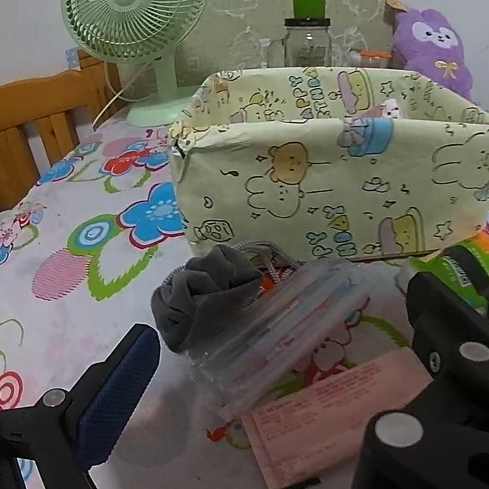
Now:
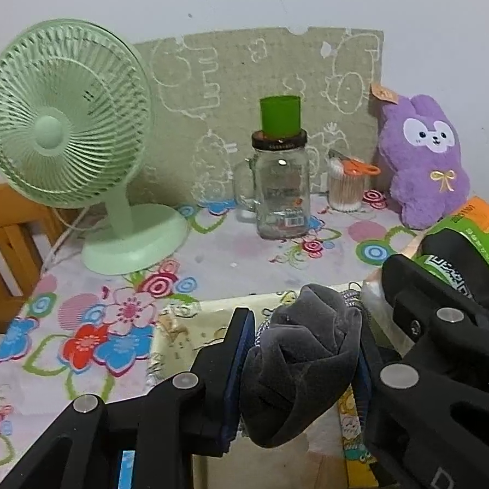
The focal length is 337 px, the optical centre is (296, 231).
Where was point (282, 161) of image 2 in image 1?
[310, 36]
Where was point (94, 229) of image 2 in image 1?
[140, 100]
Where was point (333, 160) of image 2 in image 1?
[352, 52]
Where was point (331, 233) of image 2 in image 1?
hidden
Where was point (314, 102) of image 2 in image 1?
[338, 9]
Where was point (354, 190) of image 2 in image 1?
hidden
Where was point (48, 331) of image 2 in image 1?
[92, 159]
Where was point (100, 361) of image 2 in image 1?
[140, 164]
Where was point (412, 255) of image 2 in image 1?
moved
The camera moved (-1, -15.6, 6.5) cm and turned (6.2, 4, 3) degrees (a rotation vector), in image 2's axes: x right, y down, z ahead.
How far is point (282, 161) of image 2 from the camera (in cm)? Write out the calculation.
In image 1: (310, 36)
Lens distortion: too large to triangulate
Depth ~ 40.6 cm
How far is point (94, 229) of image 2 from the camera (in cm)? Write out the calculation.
In image 1: (140, 100)
Lens distortion: too large to triangulate
Depth ~ 45.8 cm
